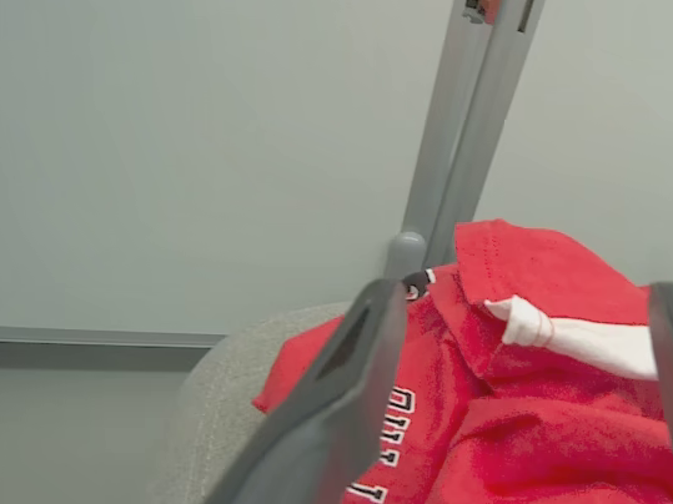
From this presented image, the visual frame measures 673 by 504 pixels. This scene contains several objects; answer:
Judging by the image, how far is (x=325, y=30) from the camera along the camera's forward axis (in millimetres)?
529

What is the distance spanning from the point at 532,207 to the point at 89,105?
41.8 centimetres

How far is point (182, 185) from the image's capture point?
24.15 inches

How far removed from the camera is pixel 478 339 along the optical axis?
0.223 metres

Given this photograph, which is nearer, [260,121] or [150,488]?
[150,488]

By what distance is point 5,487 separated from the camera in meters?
0.635

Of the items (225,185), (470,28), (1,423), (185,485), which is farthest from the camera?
(1,423)

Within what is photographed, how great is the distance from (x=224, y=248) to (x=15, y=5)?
0.853 feet

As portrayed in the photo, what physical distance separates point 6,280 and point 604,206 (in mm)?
603

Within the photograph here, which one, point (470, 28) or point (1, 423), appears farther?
point (1, 423)

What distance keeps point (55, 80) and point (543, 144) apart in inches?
16.73

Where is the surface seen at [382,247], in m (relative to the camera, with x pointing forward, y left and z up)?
(0.663, -0.050, 0.004)

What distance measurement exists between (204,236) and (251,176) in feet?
0.270

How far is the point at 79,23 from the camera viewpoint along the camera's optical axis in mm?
526

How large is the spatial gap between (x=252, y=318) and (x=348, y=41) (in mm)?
325

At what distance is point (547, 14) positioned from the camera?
1.691 feet

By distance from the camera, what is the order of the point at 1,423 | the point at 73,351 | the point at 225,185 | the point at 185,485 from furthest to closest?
the point at 73,351 > the point at 1,423 > the point at 225,185 > the point at 185,485

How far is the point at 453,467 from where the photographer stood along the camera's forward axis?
189mm

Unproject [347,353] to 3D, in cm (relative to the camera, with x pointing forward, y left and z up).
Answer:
(9.3, -0.2, -1.5)

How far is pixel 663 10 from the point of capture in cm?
50.6

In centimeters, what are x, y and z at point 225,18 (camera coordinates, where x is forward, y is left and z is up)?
(52.3, 8.5, 18.7)

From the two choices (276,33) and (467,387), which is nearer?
(467,387)

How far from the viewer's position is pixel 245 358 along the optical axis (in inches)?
14.15
